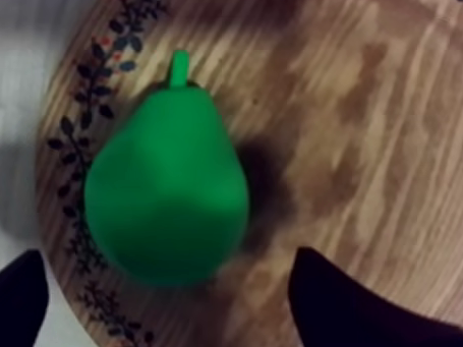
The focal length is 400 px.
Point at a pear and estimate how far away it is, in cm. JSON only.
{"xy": [167, 193], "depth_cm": 13.2}
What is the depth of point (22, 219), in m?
0.193
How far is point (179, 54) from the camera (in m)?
0.166
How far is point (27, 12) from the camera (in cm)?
16.8
